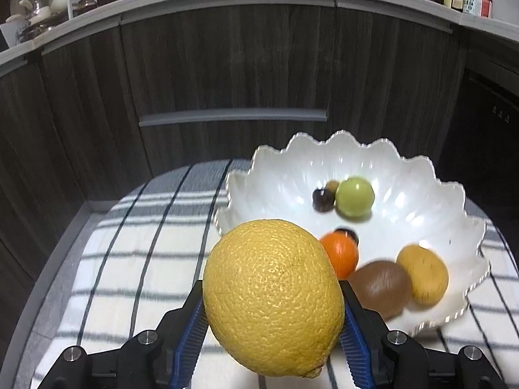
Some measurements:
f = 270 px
How wide is the green fruit located at (354, 194), for grasping purposes? Use a full sentence.
Answer: The true width of the green fruit located at (354, 194) is 4.7 cm.
Looking at this photo, what's the depth of the green fruit located at (354, 194)? Use a full sentence.
Answer: Measured from the camera, the green fruit located at (354, 194) is 30.3 cm away.
Before the grasp: does the large yellow lemon fit within a 11 cm grip aperture? (yes/no)
Answer: Yes.
Which sits closer to the camera, the large yellow lemon or the orange located at (341, 250), in this frame? Use a full sentence.
Answer: In the comparison between the large yellow lemon and the orange located at (341, 250), the closer to the camera is the large yellow lemon.
